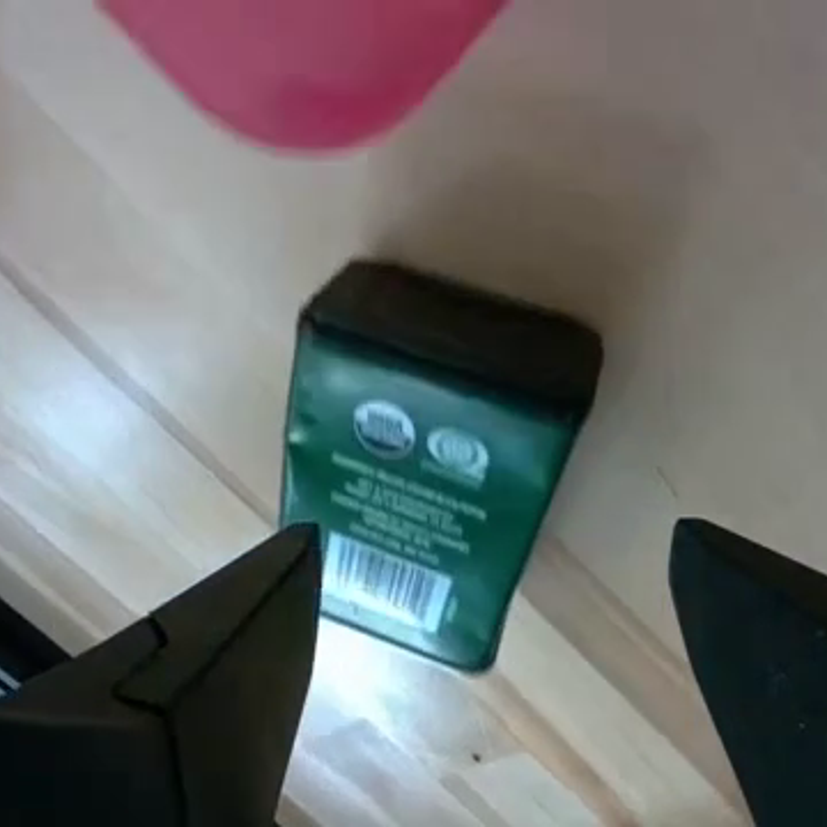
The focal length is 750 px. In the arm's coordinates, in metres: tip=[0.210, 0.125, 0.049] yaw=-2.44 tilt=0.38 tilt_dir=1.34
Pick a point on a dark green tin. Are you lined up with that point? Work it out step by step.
Dark green tin: at (435, 469)
Spot straight below the gripper: (539, 433)
Offset right in the picture ≈ -0.021 m
Offset up in the picture ≈ -0.014 m
Picture right, in the arm's axes = (cos(yaw), sin(yaw)) = (cos(-2.44), sin(-2.44)) = (-0.764, -0.645)
Picture up, in the arm's axes = (-sin(yaw), cos(yaw)) = (0.645, -0.764)
Move = offset right · picture right + offset up · picture up = -0.021 · (-0.764, -0.645) + (-0.014) · (0.645, -0.764) = (0.007, 0.024) m
Goal = tip + move = (0.210, 0.125) + (0.007, 0.024) = (0.217, 0.149) m
Length of the move = √(0.007² + 0.024²) = 0.025 m
Lined up (within 0.02 m)? 0.025 ≥ 0.02, so no
